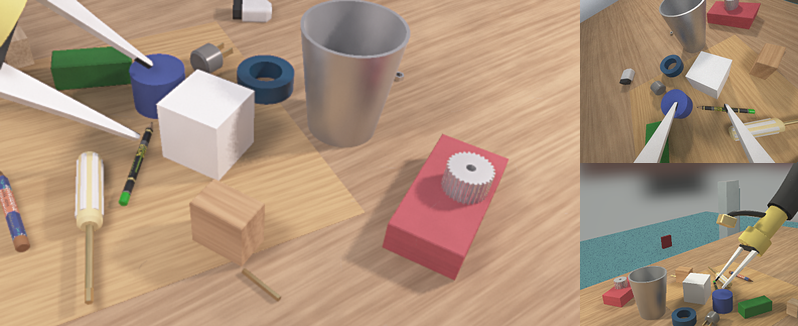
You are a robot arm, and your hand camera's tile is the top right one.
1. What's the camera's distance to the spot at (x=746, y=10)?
20.9 centimetres
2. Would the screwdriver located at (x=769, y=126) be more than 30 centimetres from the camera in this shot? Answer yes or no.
no
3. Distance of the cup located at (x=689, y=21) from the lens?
15.4 centimetres
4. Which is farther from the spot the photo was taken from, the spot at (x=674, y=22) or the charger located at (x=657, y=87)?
the charger located at (x=657, y=87)
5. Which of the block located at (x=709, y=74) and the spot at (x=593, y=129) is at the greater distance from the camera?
the spot at (x=593, y=129)
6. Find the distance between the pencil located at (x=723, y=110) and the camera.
15.7 centimetres
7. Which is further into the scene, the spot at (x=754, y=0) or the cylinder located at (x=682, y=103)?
the spot at (x=754, y=0)
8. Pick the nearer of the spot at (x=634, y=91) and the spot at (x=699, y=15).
the spot at (x=699, y=15)
